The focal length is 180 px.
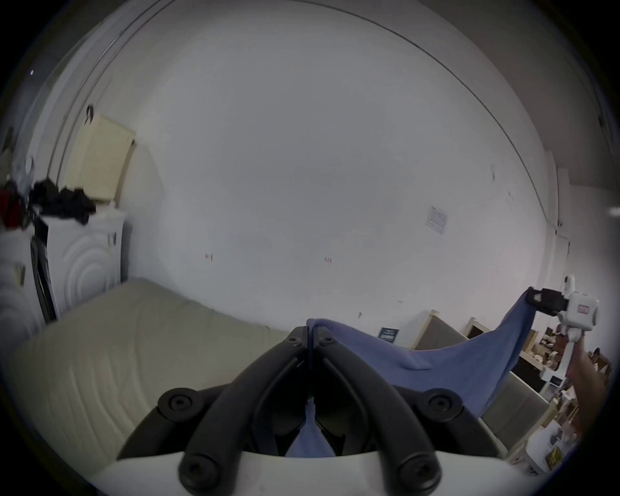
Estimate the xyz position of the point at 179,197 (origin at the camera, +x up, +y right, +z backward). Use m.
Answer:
(0.300, -0.756, -0.865)

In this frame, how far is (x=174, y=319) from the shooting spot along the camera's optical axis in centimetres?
72.9

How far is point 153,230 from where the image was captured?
2.845 feet

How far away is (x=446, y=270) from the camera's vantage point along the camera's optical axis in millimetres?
1138

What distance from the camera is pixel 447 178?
103.8cm

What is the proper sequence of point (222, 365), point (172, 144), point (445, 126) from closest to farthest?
point (222, 365), point (172, 144), point (445, 126)

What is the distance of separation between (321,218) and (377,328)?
32.97 inches

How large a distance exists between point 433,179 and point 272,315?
1.38 metres

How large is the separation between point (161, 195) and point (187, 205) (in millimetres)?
213

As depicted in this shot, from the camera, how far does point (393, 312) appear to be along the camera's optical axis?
3.746 ft

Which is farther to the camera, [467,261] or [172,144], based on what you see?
[467,261]

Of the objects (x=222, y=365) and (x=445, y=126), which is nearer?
(x=222, y=365)

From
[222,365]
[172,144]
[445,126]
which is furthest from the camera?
[445,126]

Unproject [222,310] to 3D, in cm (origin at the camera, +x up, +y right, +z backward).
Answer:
(-37.1, -53.3, -99.0)

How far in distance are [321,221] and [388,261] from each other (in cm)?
49.1

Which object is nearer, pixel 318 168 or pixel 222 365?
pixel 222 365

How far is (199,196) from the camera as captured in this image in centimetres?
88.2

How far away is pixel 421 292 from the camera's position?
1.15 meters

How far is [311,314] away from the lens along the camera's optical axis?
41.79 inches

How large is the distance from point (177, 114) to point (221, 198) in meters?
0.71

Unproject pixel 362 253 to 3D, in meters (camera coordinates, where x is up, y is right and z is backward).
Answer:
(-0.028, 0.303, -1.046)

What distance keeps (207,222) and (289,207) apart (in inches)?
18.34

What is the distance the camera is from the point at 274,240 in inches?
38.34
